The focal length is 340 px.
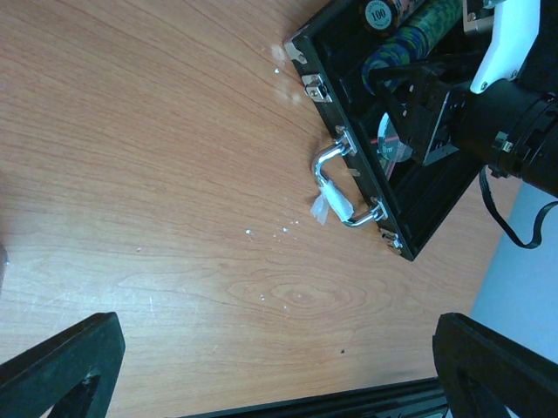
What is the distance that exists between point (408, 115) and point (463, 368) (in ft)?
0.77

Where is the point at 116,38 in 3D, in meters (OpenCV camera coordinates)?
(-0.101, -0.109, 0.213)

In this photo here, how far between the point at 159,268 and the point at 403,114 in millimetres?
238

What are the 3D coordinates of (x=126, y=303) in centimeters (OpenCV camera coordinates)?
(-11.4, 7.1, 26.0)

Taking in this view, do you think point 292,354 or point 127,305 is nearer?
point 127,305

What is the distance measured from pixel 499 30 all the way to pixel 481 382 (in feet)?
0.76

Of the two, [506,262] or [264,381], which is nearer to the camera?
[264,381]

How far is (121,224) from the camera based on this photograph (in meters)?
0.24

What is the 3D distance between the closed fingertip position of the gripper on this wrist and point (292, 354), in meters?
0.32

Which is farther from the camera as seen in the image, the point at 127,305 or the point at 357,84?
the point at 357,84

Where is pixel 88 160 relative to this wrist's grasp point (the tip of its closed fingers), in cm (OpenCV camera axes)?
(-12.3, -6.7, 12.6)

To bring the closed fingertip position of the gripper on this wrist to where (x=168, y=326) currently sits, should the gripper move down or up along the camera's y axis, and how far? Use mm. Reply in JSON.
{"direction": "down", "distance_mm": 63}

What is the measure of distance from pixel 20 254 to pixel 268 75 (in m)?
0.22

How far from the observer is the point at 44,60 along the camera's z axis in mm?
196

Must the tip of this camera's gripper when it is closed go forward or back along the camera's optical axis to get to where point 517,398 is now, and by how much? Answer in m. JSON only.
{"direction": "back", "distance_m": 0.032}

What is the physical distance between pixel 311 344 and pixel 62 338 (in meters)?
0.36

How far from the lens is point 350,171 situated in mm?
359

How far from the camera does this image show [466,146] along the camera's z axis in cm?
25.5

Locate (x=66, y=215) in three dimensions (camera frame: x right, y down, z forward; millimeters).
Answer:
(-137, 3, 222)

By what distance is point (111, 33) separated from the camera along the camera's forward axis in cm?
21.1

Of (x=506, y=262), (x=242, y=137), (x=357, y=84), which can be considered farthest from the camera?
(x=506, y=262)

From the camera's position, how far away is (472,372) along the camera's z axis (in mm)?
78

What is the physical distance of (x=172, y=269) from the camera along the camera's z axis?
0.28 m

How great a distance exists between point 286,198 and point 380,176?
97 millimetres

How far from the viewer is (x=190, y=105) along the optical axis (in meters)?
0.25

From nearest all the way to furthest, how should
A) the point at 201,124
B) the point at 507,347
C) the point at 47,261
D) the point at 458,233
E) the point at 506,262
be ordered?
the point at 507,347 < the point at 47,261 < the point at 201,124 < the point at 458,233 < the point at 506,262

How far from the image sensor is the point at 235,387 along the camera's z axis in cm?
34.8
